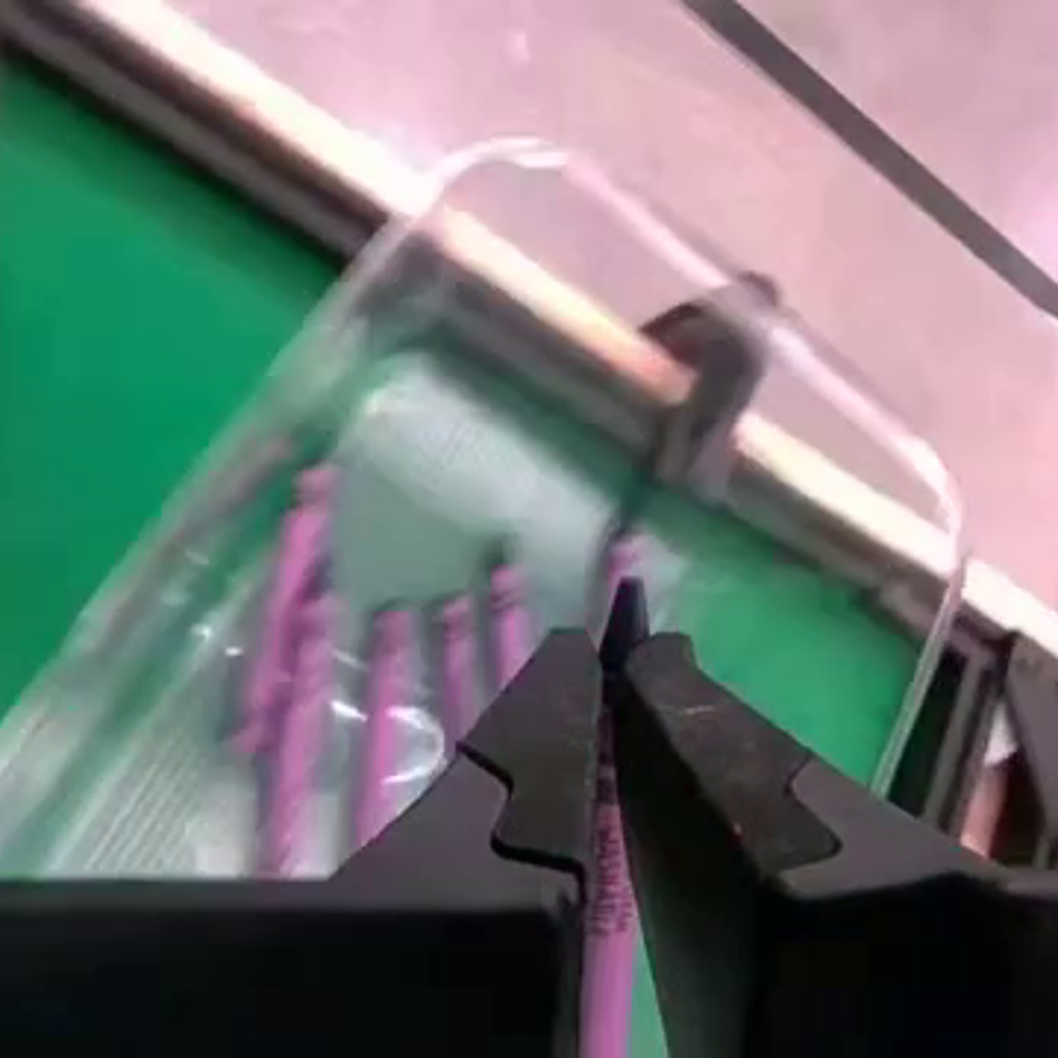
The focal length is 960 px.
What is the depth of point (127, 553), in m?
0.26
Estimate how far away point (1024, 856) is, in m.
0.35
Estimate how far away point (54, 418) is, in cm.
25.2
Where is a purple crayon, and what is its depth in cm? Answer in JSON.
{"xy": [307, 524], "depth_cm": 26.6}
